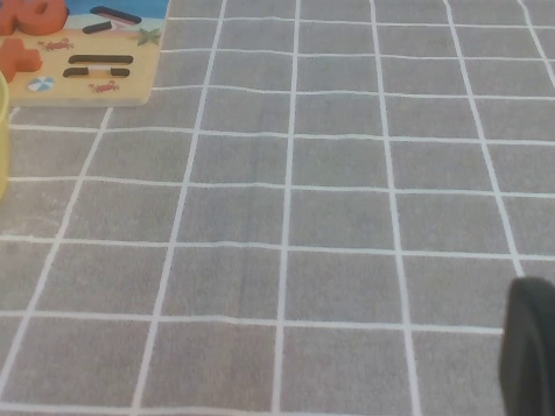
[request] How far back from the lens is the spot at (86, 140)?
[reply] 37.2 cm
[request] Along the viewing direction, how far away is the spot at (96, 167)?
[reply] 35.6 cm
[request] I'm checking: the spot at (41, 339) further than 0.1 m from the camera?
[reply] yes
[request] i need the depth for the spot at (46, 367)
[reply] 27.0 cm
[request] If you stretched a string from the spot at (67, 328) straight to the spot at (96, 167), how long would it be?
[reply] 10.0 cm
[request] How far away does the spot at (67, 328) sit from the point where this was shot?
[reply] 28.3 cm
